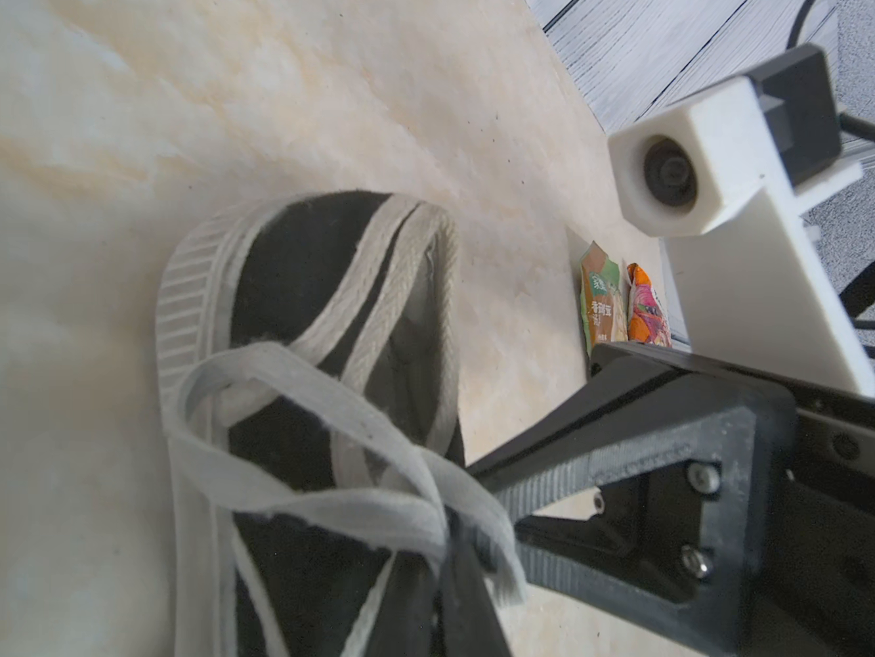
Operator: You're trying to reach the shoe. Move left or right?
Robot: left
Operator: How far forward of the tool tip is the green packet, along the tool axis (millimetres)? A rough figure will do. Number only.
Robot: 344
Operator: I need the approach-axis distance from the fingertips to the shoe. Give it in millimetres. A rough figure will do. Number only.
Robot: 24
